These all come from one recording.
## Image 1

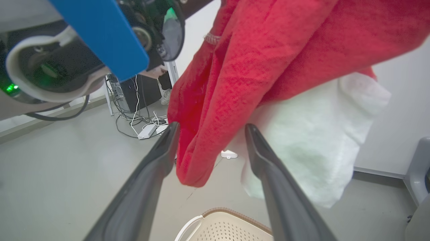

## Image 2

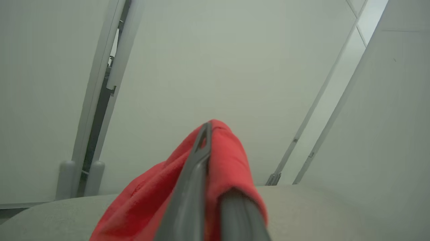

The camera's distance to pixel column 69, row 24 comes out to 37.6 cm.
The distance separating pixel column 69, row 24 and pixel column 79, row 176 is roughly 46.4 cm.
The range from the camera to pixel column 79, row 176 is 53.7 cm.
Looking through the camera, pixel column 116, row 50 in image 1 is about 6.1 cm away.
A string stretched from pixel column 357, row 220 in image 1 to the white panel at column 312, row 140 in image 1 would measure 69.0 cm.
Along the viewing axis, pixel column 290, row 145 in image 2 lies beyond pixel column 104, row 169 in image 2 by 57.4 cm.
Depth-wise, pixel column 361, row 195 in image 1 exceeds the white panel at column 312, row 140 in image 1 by 51.1 cm.
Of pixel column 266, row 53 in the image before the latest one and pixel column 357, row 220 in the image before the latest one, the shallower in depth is pixel column 266, row 53 in the image before the latest one.
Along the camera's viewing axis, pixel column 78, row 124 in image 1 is 180.1 cm out.
